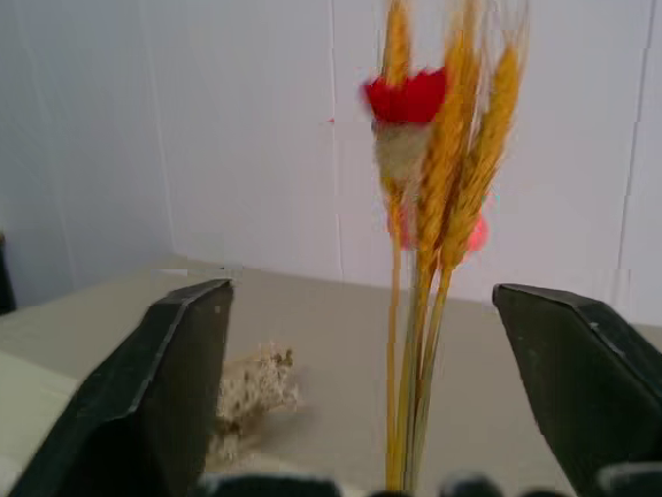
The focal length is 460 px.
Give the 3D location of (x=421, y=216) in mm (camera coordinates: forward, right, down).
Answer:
(147, 29, -10)

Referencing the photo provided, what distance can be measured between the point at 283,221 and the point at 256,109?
199mm

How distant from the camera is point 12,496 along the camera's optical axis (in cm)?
4.9

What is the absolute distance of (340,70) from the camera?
696 mm

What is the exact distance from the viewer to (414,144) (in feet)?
0.474

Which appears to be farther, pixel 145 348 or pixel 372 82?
pixel 372 82

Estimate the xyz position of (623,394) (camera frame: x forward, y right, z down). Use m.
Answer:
(0.065, 0.042, 0.021)

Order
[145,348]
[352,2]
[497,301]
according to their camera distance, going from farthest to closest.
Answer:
1. [352,2]
2. [497,301]
3. [145,348]

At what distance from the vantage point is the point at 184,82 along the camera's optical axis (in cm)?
84.9

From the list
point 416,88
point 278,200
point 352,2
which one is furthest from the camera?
point 278,200

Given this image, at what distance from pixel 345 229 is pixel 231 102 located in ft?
1.010

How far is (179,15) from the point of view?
0.814 metres

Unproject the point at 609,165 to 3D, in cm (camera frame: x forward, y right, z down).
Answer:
(55.9, 34.4, -10.3)

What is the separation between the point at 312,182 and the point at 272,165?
0.276 feet

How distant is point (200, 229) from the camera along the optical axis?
3.027 feet

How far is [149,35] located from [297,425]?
0.787 metres

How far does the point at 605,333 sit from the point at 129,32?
1016 millimetres

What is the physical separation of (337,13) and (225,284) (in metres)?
0.677

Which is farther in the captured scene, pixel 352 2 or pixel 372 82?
pixel 352 2

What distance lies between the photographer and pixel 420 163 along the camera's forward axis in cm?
14.5

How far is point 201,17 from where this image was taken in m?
0.794

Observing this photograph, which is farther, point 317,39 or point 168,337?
point 317,39

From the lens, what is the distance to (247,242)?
2.862ft
